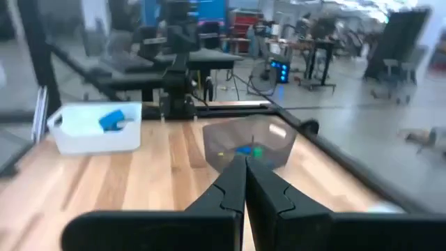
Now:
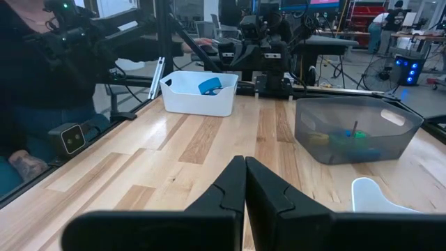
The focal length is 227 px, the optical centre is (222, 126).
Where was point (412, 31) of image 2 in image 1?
[279, 39]
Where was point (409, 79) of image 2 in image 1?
[282, 77]
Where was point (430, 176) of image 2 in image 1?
[306, 174]
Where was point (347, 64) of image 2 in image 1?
[236, 67]
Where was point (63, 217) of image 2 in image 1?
out of view
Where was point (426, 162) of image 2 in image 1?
[303, 162]
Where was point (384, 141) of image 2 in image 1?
[275, 154]
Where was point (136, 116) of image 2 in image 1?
[20, 169]
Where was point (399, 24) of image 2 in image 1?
[269, 32]
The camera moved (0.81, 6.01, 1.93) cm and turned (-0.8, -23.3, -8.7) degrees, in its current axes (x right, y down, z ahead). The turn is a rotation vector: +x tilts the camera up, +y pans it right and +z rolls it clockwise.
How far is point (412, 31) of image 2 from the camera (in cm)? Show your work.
Match in image 1: (279, 39)
Lens distortion: small
With the camera's turn undone = (279, 39) rotated by (0.8, 23.3, 8.7) degrees = (414, 34)
Parallax in y = 34 - 31 = 3 px, too small to triangulate
Estimated depth ~ 389.2 cm
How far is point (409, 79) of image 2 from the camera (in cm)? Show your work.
Match in image 1: (282, 77)
Lens distortion: small
With the camera's turn undone = (282, 77) rotated by (0.8, 23.3, 8.7) degrees = (410, 82)
Parallax in y = 82 - 79 = 3 px, too small to triangulate
Estimated depth ~ 388.7 cm
